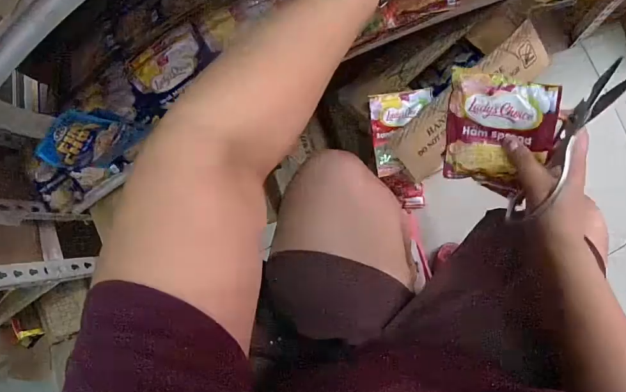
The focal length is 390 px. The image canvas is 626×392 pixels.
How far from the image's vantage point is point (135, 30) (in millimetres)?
421

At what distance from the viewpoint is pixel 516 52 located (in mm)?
513

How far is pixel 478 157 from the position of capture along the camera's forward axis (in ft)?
1.161

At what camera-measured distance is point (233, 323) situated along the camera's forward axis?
0.220m

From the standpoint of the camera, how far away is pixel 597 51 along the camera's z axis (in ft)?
2.640

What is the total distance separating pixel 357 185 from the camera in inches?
19.73

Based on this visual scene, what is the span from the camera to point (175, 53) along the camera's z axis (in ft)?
1.446

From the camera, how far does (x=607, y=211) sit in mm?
827
